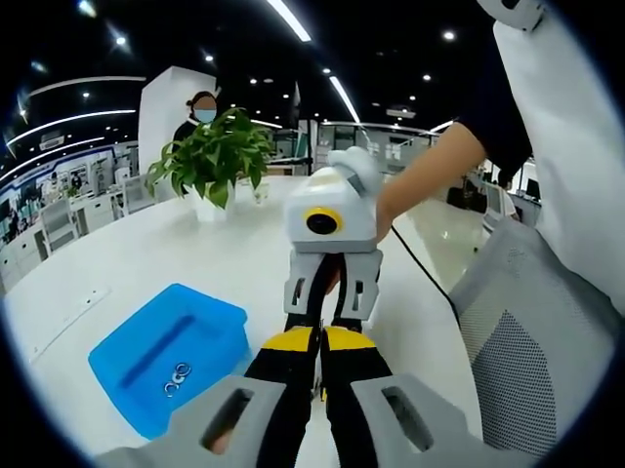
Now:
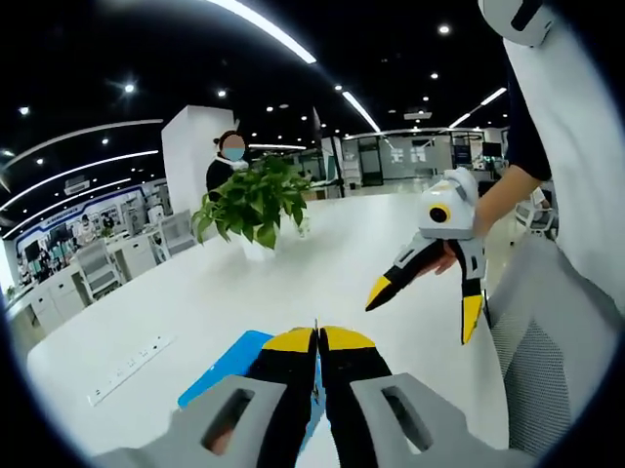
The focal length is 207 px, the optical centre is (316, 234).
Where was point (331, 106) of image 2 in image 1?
[316, 89]
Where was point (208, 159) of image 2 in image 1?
[180, 121]
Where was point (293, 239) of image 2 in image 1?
[249, 205]
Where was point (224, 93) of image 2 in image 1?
[211, 58]
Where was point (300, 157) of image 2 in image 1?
[275, 136]
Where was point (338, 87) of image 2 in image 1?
[326, 70]
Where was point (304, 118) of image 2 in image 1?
[285, 96]
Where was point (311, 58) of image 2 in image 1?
[306, 37]
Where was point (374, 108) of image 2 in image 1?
[358, 98]
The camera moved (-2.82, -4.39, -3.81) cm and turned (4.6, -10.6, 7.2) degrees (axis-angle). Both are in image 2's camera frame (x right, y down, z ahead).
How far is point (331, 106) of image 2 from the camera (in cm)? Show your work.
Same point in image 1: (316, 89)
Lens distortion: too large to triangulate
Depth by eye ≈ 418.5 cm
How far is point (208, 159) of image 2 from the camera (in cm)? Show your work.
Same point in image 1: (180, 121)
Lens distortion: too large to triangulate
Depth by eye ≈ 286.4 cm
